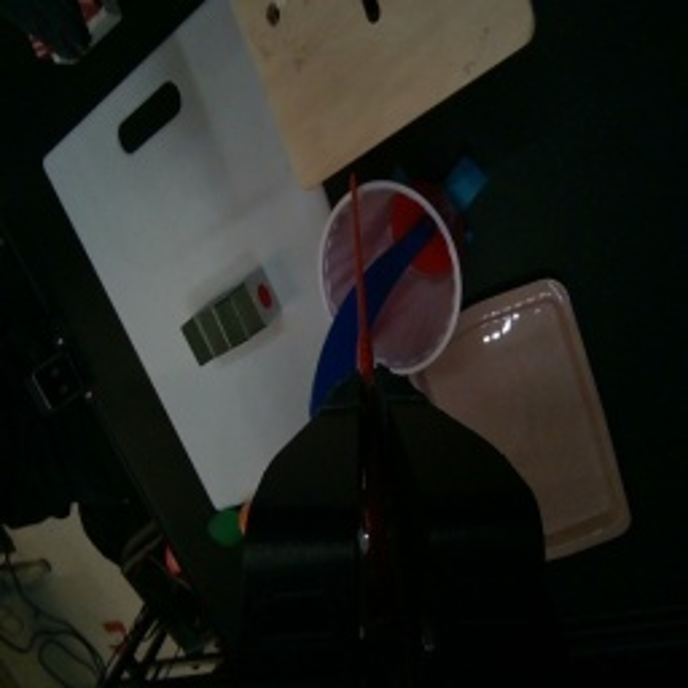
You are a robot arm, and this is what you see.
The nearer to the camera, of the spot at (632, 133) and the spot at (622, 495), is the spot at (632, 133).
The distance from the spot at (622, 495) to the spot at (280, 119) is 16.1 inches.
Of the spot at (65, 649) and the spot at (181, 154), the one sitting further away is the spot at (65, 649).
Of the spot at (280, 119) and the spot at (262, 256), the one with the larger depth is the spot at (262, 256).
